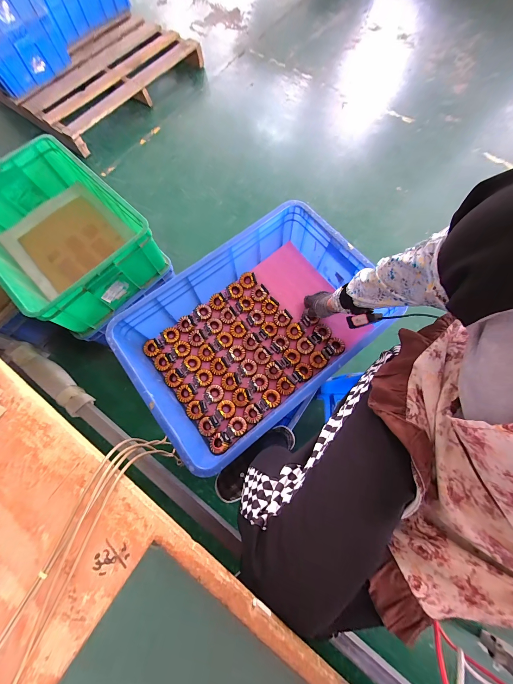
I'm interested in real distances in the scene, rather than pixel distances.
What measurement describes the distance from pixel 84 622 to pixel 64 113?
1.91 m

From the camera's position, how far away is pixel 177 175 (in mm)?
1322

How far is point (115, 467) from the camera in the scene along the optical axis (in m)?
0.27

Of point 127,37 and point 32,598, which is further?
point 127,37

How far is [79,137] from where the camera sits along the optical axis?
1.24 meters

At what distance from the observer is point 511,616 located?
0.943 ft

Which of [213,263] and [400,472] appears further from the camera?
[213,263]

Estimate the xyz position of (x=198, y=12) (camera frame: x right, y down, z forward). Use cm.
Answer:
(-39.2, -221.9, 169.7)

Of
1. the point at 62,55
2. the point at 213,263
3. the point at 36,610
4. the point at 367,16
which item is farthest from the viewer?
the point at 367,16

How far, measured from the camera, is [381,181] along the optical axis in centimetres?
113.2

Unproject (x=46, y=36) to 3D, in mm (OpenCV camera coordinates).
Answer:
(-1020, -1486, 1228)

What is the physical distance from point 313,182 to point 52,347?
4.407 feet

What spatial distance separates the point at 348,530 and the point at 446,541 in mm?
142

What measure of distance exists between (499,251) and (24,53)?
2102 millimetres

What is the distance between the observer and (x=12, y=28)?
113.9 cm

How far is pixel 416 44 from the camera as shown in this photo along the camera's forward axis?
132.7cm

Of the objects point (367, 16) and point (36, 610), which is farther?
point (367, 16)

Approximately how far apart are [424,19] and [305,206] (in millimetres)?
1588

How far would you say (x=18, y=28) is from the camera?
1.15 metres

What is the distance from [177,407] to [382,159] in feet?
4.42

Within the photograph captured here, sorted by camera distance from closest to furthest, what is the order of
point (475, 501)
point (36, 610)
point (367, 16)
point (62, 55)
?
1. point (36, 610)
2. point (475, 501)
3. point (62, 55)
4. point (367, 16)

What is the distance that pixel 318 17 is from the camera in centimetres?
148.7

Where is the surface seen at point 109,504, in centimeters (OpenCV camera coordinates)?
(-14.5, 16.0, 24.8)
